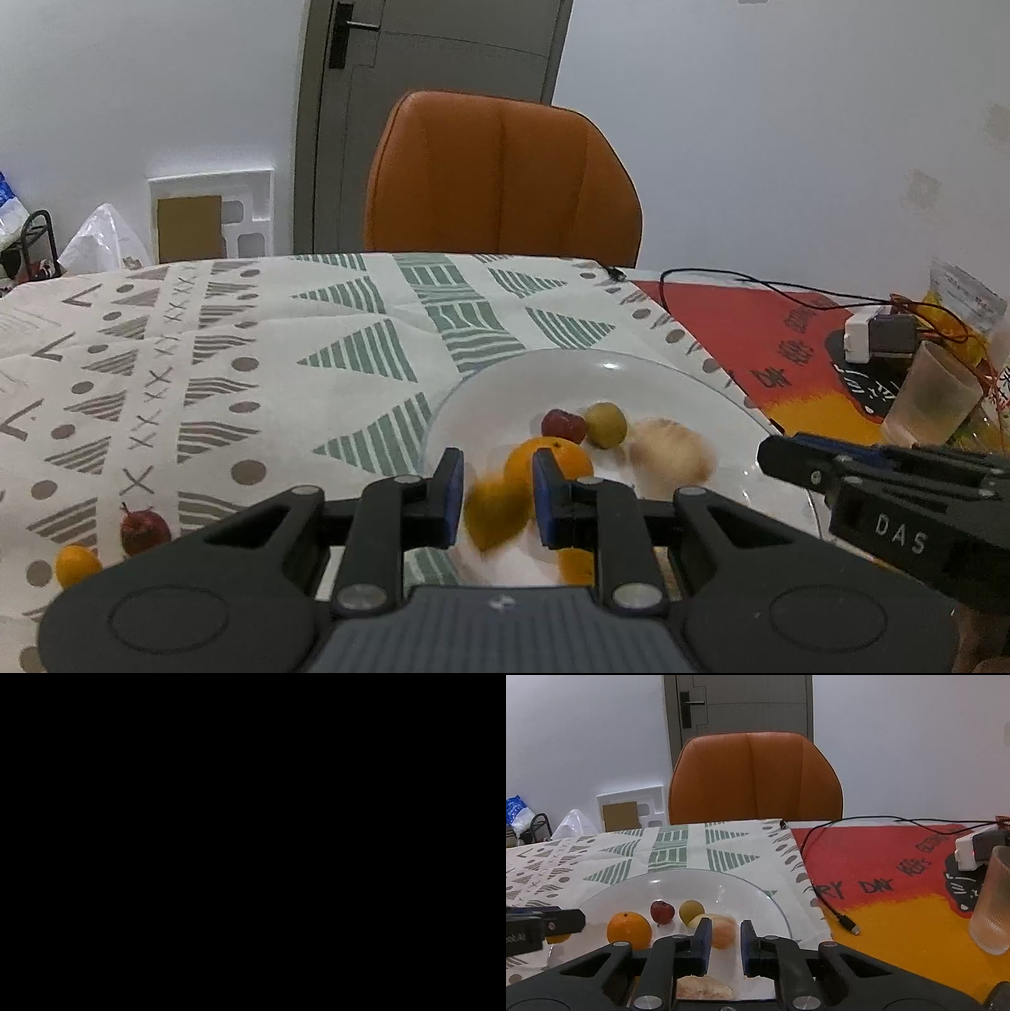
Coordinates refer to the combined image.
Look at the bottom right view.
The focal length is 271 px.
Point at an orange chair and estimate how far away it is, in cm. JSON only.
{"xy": [757, 777], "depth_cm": 75.6}
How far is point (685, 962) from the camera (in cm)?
9.0
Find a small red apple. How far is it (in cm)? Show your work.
Location: (663, 912)
Edges: (650, 914), (675, 910)
Span in pixels = sqrt((675 - 650)^2 + (914 - 910)^2) = 25 px
Actual span ≈ 2.6 cm
Depth = focal length * actual span / span in pixels = 271 * 2.6 / 25 = 28.2 cm
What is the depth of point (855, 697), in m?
0.969
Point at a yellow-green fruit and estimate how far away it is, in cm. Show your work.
Location: (692, 910)
Edges: (681, 918), (699, 902)
Span in pixels = sqrt((699 - 681)^2 + (918 - 902)^2) = 24 px
Actual span ≈ 2.5 cm
Depth = focal length * actual span / span in pixels = 271 * 2.5 / 24 = 28.2 cm
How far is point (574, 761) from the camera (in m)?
1.529
